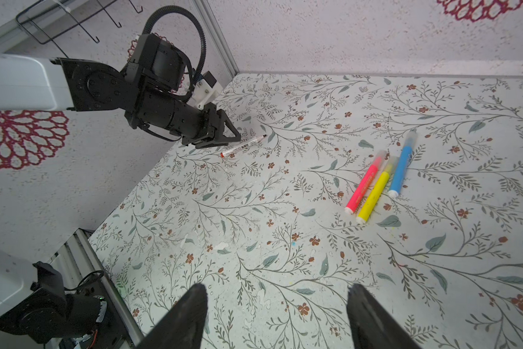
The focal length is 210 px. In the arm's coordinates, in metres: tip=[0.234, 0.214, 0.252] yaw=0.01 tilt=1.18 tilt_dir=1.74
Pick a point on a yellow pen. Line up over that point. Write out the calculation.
Yellow pen: pixel (375, 195)
Going straight down, the gripper lands at: (341, 335)
Offset right in the picture ~ 0.094 m
Offset up in the picture ~ 0.173 m
Picture right, in the arm's axes = (cos(yaw), sin(yaw)) = (cos(0.01), sin(0.01)) = (1.000, 0.010)
Picture up, in the arm's axes = (-sin(yaw), cos(yaw)) = (-0.010, 1.000)
Move = offset right * picture right + offset up * picture up = 0.094 * (1.000, 0.010) + 0.173 * (-0.010, 1.000) = (0.092, 0.174) m
Target = tip + move = (0.234, 0.214) + (0.092, 0.174) = (0.326, 0.388) m
Distance to move = sqrt(0.092**2 + 0.174**2) = 0.197 m
Lined up already (within 0.02 m)? 0.197 >= 0.02, so no
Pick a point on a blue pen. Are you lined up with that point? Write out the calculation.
Blue pen: pixel (400, 168)
Going straight down, the gripper lands at: (341, 335)
Offset right in the picture ~ 0.145 m
Offset up in the picture ~ 0.213 m
Picture right, in the arm's axes = (cos(yaw), sin(yaw)) = (cos(0.01), sin(0.01)) = (1.000, 0.010)
Picture up, in the arm's axes = (-sin(yaw), cos(yaw)) = (-0.010, 1.000)
Move = offset right * picture right + offset up * picture up = 0.145 * (1.000, 0.010) + 0.213 * (-0.010, 1.000) = (0.143, 0.214) m
Target = tip + move = (0.234, 0.214) + (0.143, 0.214) = (0.377, 0.428) m
Distance to move = sqrt(0.143**2 + 0.214**2) = 0.257 m
Lined up (within 0.02 m)? 0.257 >= 0.02, so no
